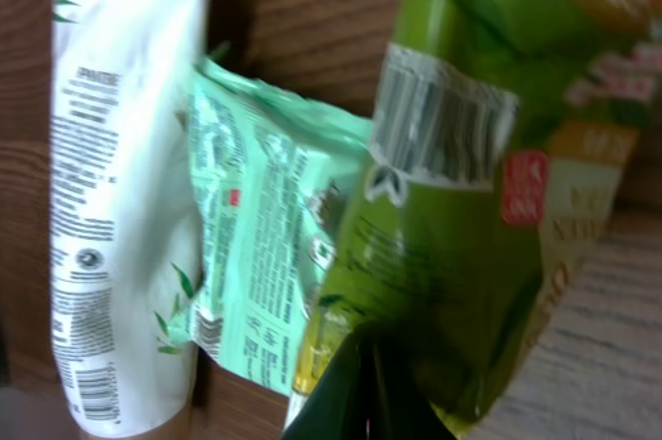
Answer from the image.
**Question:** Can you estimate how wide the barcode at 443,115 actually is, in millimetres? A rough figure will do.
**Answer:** Around 23 mm, I'd say.

